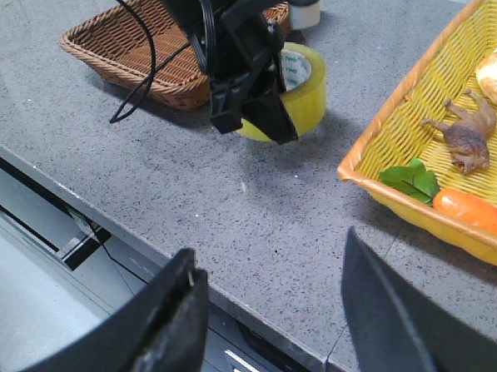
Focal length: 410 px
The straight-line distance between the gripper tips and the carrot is 0.282 m.
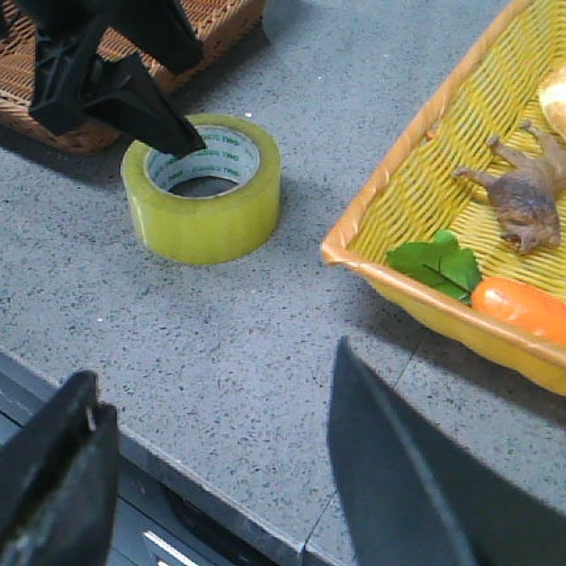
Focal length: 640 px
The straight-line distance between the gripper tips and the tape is 0.309 m.
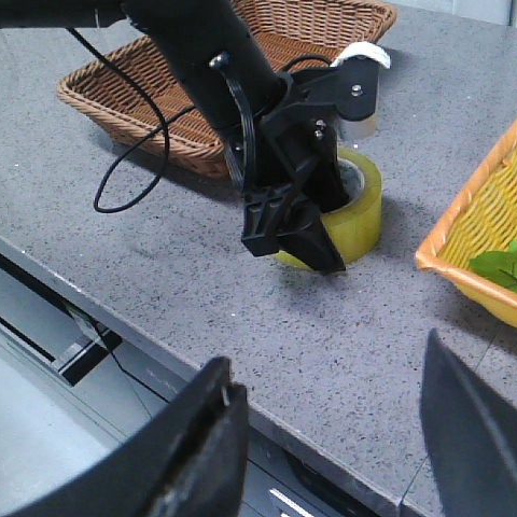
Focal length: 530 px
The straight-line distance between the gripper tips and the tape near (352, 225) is 0.308 m.
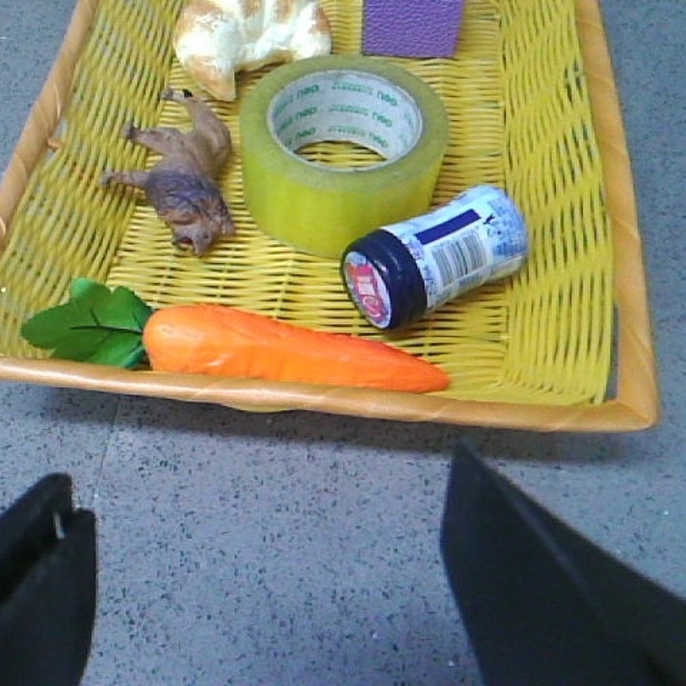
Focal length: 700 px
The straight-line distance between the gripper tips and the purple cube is 0.410 m.
